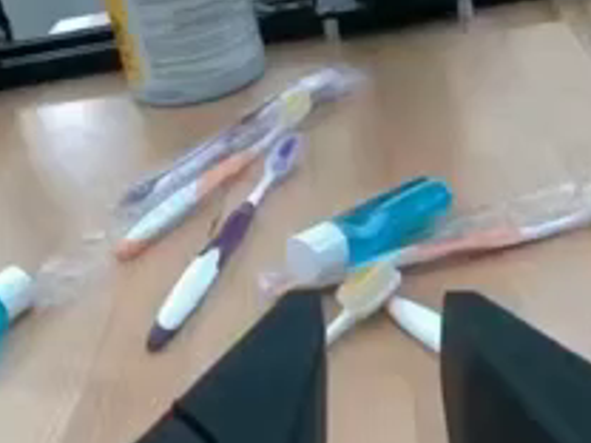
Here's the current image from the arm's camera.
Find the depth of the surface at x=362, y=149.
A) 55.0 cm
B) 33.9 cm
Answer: A)
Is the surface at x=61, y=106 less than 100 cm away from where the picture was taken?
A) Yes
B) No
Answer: A)
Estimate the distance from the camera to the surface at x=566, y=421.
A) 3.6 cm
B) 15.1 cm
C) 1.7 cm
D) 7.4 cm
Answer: D)
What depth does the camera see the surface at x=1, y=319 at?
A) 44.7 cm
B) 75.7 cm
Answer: A)
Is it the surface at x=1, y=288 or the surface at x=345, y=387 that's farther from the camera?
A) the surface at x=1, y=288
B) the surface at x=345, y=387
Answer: A)
